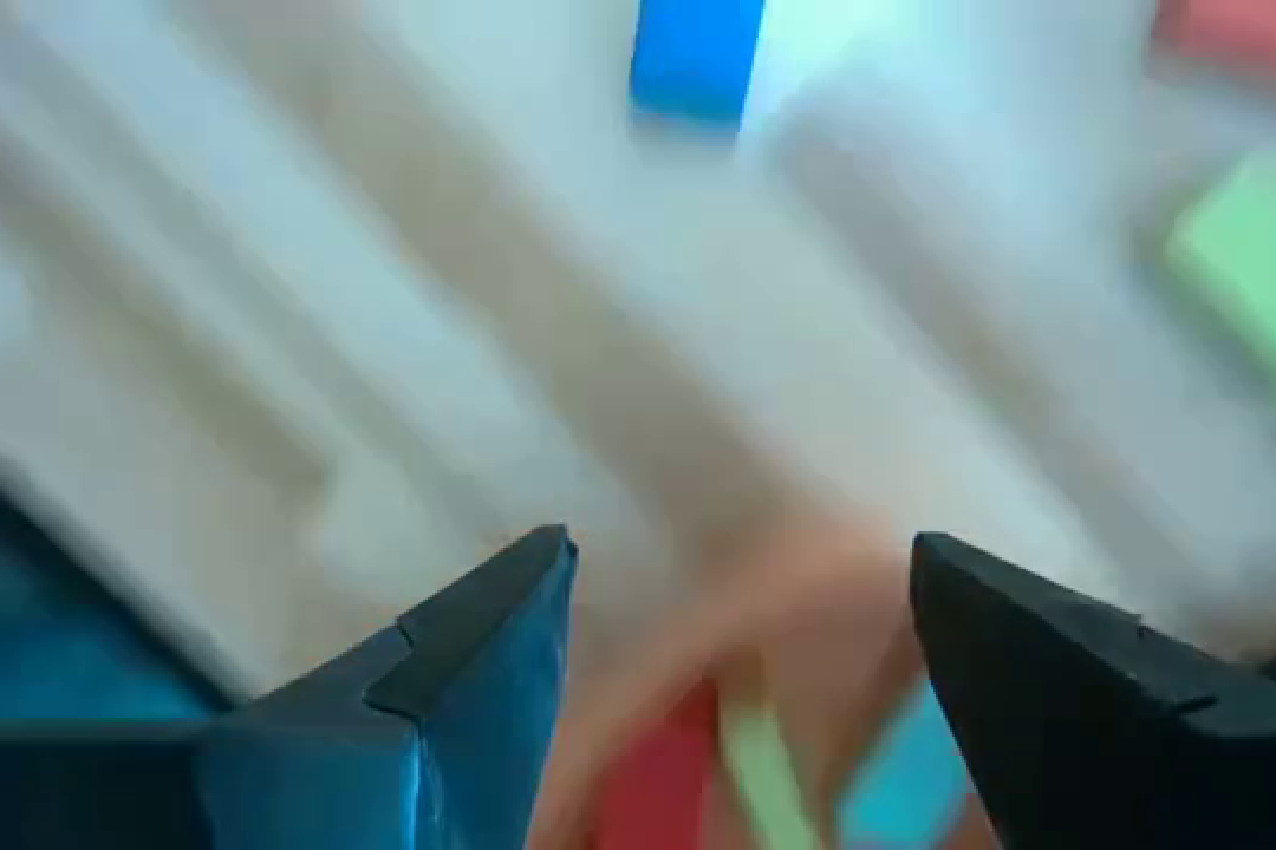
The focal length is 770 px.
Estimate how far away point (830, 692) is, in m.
0.240
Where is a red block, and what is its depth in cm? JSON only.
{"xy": [650, 806], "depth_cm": 22.7}
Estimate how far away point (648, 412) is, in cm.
22.4
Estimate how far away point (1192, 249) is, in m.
0.201
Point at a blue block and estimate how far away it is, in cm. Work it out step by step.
Location: (693, 83)
Edges: (637, 46), (751, 64)
Apparent size = √((751 − 637)² + (64 − 46)²) = 115 px
True size ≈ 2.9 cm
Depth = focal length × true size ÷ apparent size = 770 × 2.9 ÷ 115 = 19.4 cm
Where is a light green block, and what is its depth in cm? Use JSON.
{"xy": [1265, 260], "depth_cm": 20.1}
